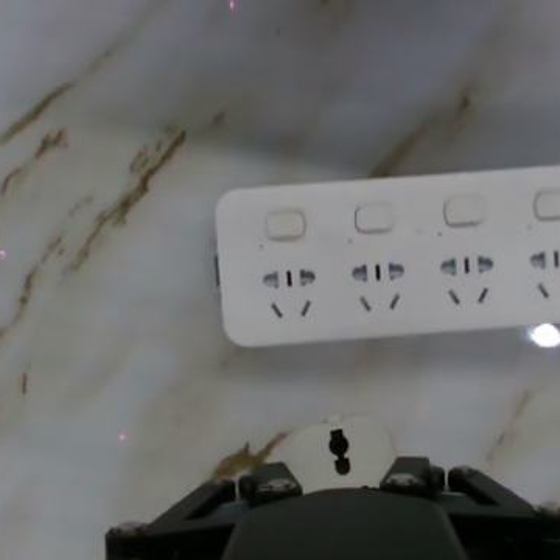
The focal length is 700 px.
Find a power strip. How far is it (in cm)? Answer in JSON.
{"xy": [517, 248], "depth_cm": 32.9}
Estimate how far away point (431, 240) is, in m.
0.329
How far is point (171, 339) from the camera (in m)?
0.359
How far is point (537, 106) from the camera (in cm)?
35.5
